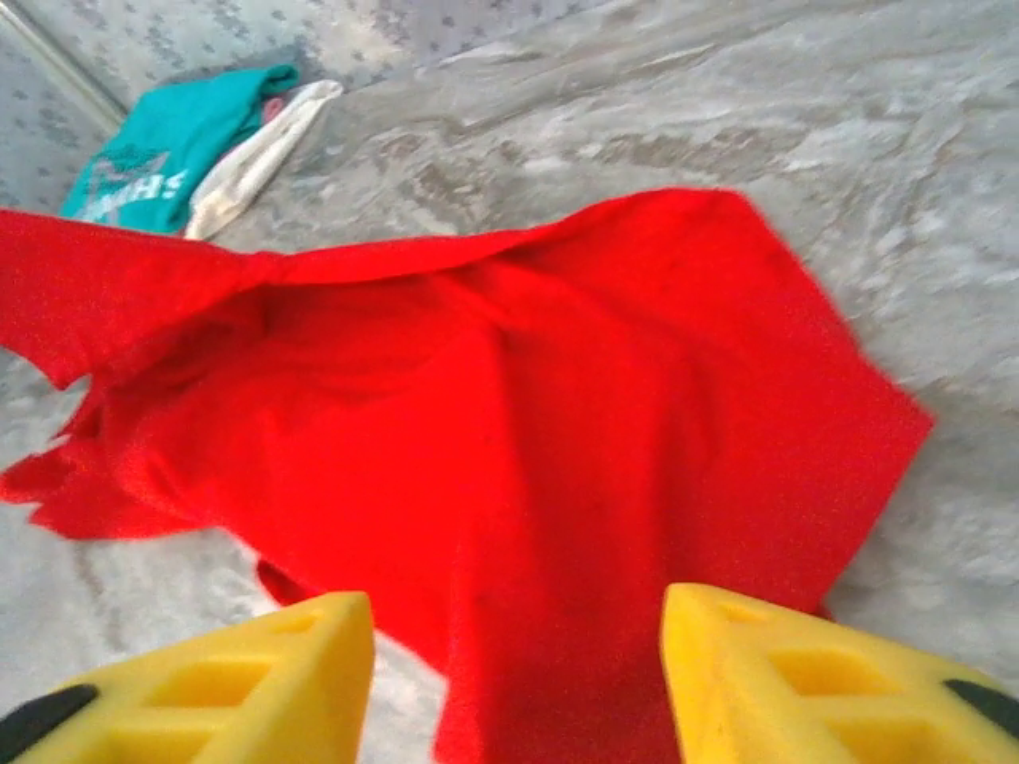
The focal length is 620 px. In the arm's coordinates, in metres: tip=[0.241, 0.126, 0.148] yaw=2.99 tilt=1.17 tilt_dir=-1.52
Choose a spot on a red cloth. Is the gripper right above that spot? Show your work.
Red cloth: at (503, 433)
Spot straight below the gripper: (706, 744)
Offset right in the image ≈ -0.058 m
Offset up in the image ≈ 0.121 m
Image right, in the arm's axes = (cos(yaw), sin(yaw)) = (cos(2.99), sin(2.99)) = (-0.989, 0.151)
Image up, in the arm's axes = (-sin(yaw), cos(yaw)) = (-0.151, -0.989)
Move = offset right * image right + offset up * image up = -0.058 * (-0.989, 0.151) + 0.121 * (-0.151, -0.989) = (0.039, -0.128) m
Target = tip + move = (0.241, 0.126) + (0.039, -0.128) = (0.280, -0.002) m
Distance to move = sqrt(0.039^2 + (-0.128)^2) = 0.134 m
Lined up (within 0.02 m)? 0.134 >= 0.02, so no
